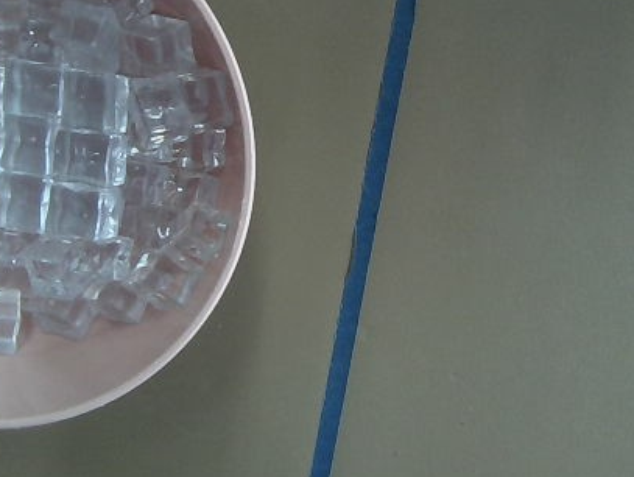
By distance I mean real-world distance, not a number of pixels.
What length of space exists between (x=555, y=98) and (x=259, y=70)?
0.144m

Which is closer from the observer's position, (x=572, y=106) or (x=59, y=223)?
(x=59, y=223)

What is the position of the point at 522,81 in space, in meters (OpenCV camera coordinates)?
(0.099, -0.075, 0.338)

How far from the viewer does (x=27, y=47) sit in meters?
0.302

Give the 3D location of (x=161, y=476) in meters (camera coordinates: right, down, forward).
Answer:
(-0.079, 0.121, 0.382)

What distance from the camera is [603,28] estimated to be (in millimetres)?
331

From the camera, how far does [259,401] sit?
1.223 ft

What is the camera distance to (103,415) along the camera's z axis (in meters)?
0.380

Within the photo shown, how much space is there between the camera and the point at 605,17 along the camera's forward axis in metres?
0.330

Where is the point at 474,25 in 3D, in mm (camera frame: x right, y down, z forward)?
(75, -102, 336)

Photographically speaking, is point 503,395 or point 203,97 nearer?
point 203,97

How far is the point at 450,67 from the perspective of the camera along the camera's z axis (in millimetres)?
340

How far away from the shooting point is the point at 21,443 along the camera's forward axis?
38.6cm

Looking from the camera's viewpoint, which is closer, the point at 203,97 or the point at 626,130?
the point at 203,97

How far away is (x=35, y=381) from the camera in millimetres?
310

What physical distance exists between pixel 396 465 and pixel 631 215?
0.171 meters

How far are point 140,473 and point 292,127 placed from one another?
0.193m

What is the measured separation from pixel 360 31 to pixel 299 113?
49 mm

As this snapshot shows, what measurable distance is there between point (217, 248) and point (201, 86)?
67 millimetres

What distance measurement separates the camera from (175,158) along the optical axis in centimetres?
30.1

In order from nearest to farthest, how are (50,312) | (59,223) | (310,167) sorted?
1. (59,223)
2. (50,312)
3. (310,167)

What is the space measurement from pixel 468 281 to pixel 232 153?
0.140 meters

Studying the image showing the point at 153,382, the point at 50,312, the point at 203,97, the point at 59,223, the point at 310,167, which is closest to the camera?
the point at 203,97
